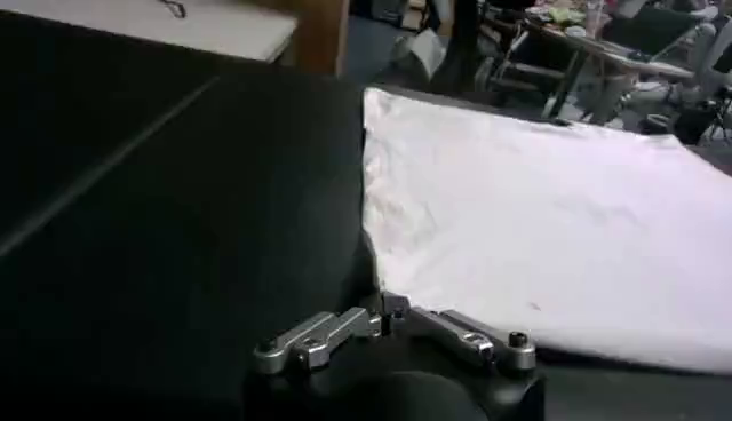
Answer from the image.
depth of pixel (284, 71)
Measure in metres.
0.637 meters

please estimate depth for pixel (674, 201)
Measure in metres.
0.456 meters

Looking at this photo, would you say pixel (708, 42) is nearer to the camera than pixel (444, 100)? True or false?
False

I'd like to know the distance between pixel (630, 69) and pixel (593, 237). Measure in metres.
1.499 meters

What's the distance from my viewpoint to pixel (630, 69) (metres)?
1.471 meters

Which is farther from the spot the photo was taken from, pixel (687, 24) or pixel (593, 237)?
Pixel (687, 24)

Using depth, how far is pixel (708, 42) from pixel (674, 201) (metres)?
1.930 meters

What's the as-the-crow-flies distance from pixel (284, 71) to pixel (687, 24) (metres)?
1.840 meters

